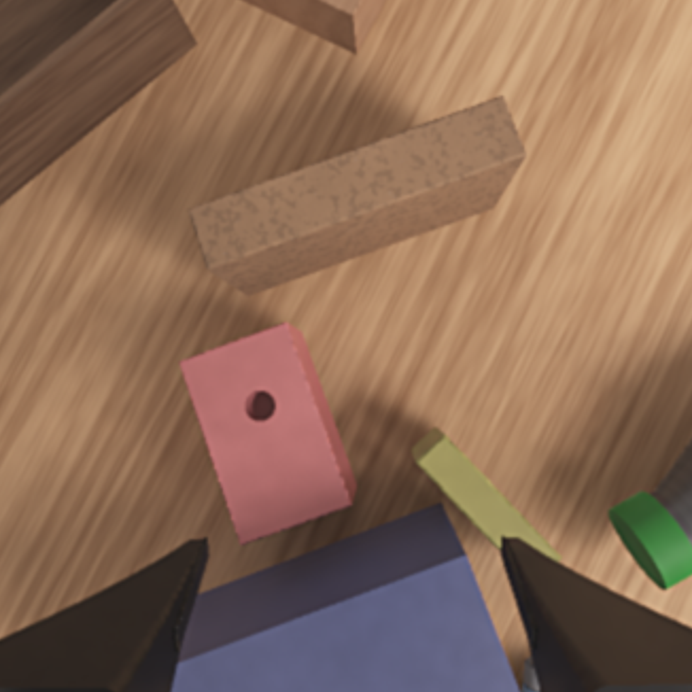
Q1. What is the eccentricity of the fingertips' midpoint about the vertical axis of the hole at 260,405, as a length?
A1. 1.7 inches

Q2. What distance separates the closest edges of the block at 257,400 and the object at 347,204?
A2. 0.8 inches

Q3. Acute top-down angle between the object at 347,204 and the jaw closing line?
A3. 19°

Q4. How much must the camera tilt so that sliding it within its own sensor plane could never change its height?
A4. 5°

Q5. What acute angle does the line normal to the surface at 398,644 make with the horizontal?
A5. 90°

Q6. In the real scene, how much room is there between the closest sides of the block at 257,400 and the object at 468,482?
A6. 1.0 inches

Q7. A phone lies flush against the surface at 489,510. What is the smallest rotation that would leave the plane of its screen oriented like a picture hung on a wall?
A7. 90°

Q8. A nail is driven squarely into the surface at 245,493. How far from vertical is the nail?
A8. 0°

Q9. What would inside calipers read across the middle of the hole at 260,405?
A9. 0.4 inches

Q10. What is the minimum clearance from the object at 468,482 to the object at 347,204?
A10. 2.9 inches

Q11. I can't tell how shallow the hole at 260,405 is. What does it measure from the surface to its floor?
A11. 0.4 inches

